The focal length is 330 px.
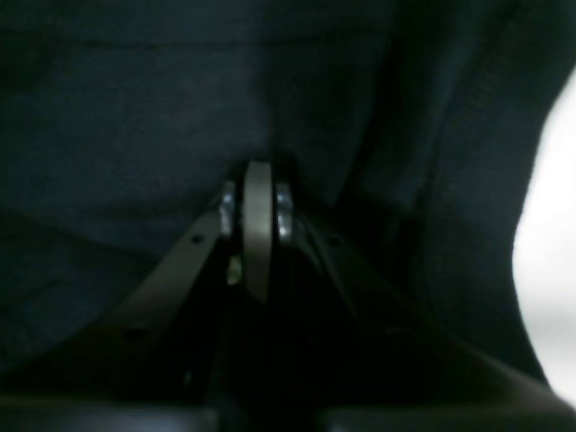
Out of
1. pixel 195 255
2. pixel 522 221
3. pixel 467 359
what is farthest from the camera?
pixel 522 221

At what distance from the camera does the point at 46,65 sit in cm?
12.1

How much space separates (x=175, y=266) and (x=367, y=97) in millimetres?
77

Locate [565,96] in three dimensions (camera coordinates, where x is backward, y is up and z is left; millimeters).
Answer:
(-97, 34, -77)

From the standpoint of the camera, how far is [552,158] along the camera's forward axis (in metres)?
0.102

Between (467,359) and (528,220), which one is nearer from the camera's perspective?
(467,359)

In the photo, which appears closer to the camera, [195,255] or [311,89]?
[195,255]

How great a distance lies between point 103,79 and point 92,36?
0.050ft

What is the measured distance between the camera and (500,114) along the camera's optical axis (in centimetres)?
9.6

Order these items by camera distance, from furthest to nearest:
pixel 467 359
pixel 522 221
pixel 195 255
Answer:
pixel 522 221, pixel 195 255, pixel 467 359

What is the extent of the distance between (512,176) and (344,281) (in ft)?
0.208

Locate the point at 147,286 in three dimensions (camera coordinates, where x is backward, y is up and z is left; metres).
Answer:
(-0.067, -0.015, 0.030)

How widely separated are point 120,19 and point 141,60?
0.016 m

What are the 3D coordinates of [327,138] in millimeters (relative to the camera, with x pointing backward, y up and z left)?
(-111, 26, -13)

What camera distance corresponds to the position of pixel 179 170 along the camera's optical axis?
0.398 ft

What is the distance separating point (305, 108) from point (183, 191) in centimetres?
5.4

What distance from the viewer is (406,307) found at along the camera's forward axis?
66 mm

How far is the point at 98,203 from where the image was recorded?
0.127m

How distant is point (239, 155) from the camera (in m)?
0.118

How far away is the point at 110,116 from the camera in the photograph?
12.2 cm

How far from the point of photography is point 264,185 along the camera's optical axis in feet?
0.339

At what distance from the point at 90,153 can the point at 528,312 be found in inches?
6.46

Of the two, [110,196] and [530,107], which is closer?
[530,107]
